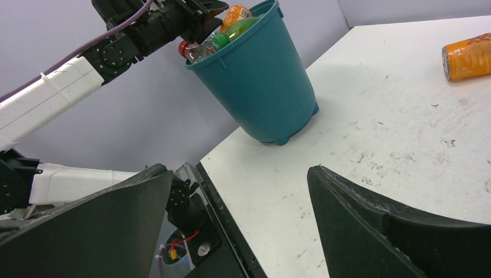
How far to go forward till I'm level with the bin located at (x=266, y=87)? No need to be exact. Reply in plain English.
It's 33 centimetres.
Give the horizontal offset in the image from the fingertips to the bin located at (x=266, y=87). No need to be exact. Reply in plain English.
Estimate: 5 centimetres right.
